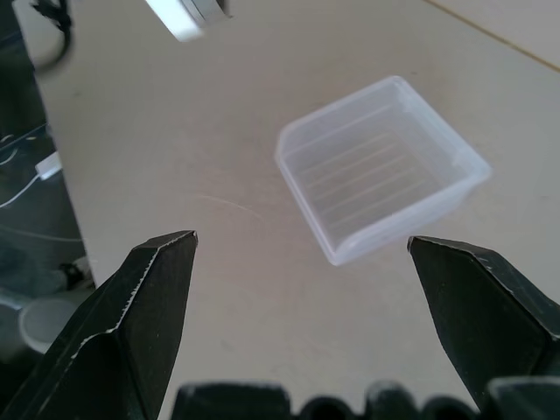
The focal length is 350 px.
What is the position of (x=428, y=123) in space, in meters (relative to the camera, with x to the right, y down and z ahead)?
(0.114, -0.066, 0.259)

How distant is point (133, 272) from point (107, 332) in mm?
14

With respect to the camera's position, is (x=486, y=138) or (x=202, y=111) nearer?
(x=486, y=138)

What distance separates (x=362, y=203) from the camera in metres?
0.255

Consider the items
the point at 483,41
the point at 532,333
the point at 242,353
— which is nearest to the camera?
the point at 532,333

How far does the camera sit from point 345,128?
11.28 inches

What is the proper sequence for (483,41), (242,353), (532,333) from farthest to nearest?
(483,41) → (242,353) → (532,333)

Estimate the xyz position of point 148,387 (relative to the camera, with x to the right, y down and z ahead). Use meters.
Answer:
(-0.025, 0.035, 0.067)

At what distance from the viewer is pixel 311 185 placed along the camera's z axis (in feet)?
0.890

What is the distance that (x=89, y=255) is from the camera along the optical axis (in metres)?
0.290

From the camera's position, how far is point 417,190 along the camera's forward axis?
24.8cm

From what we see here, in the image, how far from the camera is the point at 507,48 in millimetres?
296

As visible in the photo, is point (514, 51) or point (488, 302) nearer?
point (488, 302)

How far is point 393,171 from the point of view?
0.854ft

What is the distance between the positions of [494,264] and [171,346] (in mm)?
74

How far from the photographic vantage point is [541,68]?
0.279 meters

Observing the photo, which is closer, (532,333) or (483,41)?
(532,333)

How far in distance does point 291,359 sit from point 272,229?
93 mm

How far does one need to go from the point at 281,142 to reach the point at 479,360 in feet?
0.745

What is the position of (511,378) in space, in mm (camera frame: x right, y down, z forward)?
(44, 32, 65)

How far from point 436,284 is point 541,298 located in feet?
0.090

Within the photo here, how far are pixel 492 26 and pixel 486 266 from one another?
1.101 ft

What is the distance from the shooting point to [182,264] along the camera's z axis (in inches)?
3.62
